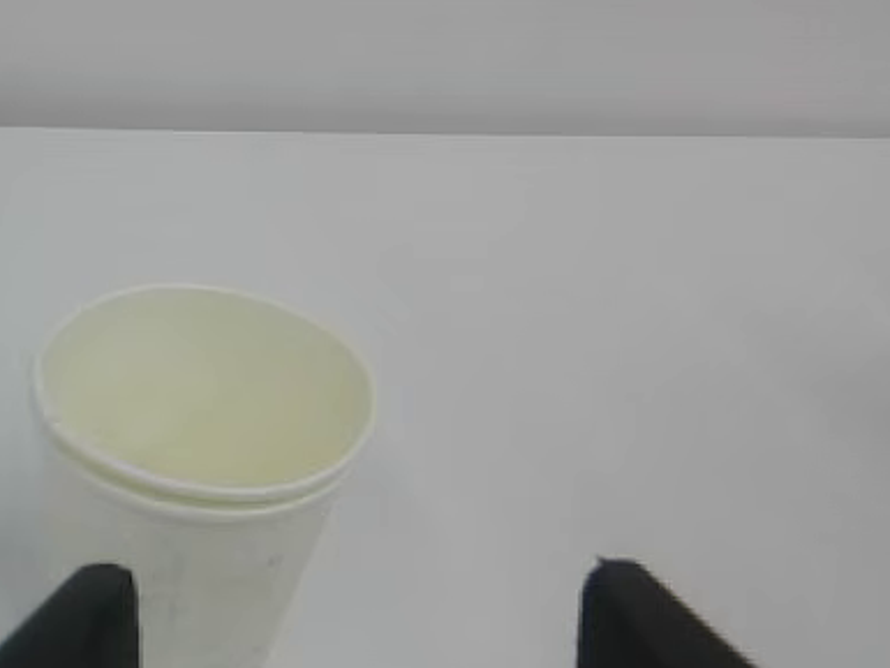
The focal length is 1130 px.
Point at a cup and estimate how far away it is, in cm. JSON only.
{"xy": [204, 410], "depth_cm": 27.5}
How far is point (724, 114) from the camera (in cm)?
65.5
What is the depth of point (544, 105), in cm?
60.9
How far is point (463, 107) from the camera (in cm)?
59.3
